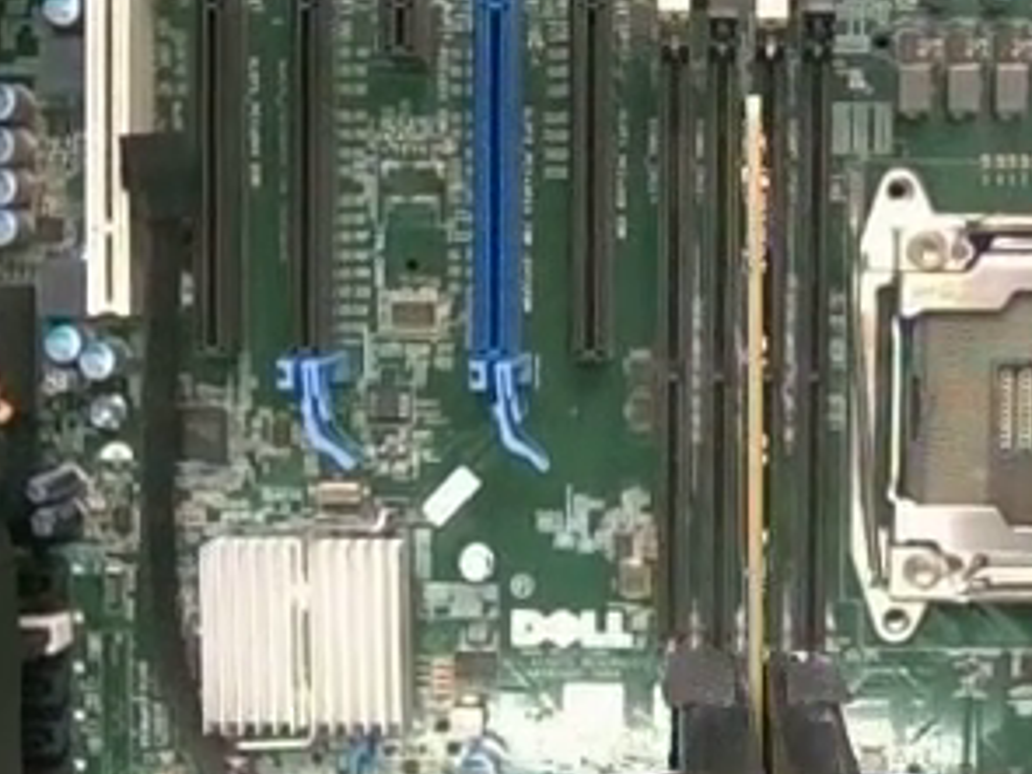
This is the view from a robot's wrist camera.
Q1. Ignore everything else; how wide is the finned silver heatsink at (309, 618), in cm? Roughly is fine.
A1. 5 cm

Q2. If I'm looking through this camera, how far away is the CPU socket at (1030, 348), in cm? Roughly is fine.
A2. 30 cm

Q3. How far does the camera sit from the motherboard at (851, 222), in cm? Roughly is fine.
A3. 30 cm

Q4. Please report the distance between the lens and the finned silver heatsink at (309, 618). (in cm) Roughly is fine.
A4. 30 cm

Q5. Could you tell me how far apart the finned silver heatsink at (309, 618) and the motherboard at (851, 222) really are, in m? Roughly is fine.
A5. 0.15 m

